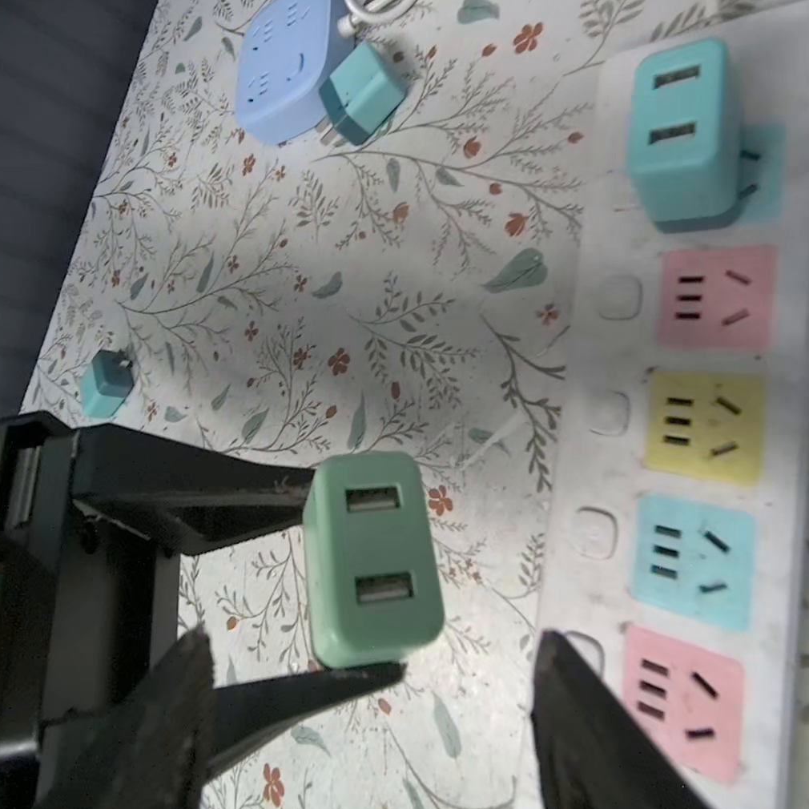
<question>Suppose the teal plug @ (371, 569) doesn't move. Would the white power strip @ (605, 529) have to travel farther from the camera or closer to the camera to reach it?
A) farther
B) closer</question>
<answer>B</answer>
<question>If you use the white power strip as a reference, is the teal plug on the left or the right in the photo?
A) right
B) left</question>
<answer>B</answer>
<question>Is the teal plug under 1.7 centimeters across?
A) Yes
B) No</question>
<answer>B</answer>
